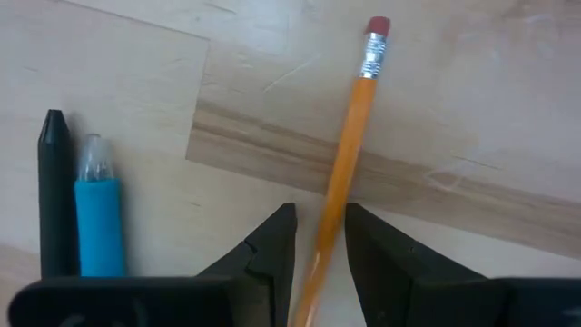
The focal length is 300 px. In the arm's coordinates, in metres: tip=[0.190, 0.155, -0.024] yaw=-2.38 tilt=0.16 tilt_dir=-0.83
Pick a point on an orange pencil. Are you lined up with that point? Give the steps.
Orange pencil: pixel (378, 27)
Spot straight below the gripper: (320, 216)
Error right in the picture ≈ 0.015 m
Error up in the picture ≈ 0.064 m
Picture right, in the arm's axes = (cos(yaw), sin(yaw)) = (cos(-2.38), sin(-2.38)) = (-0.724, -0.690)
Picture up, in the arm's axes = (-sin(yaw), cos(yaw)) = (0.690, -0.724)
Move = error right · picture right + error up · picture up = 0.015 · (-0.724, -0.690) + 0.064 · (0.690, -0.724) = (0.033, -0.057) m
Target = tip + move = (0.190, 0.155) + (0.033, -0.057) = (0.223, 0.098) m
Length of the move = √(0.033² + (-0.057)²) = 0.066 m
Lined up (within 0.02 m)? 0.066 ≥ 0.02, so no
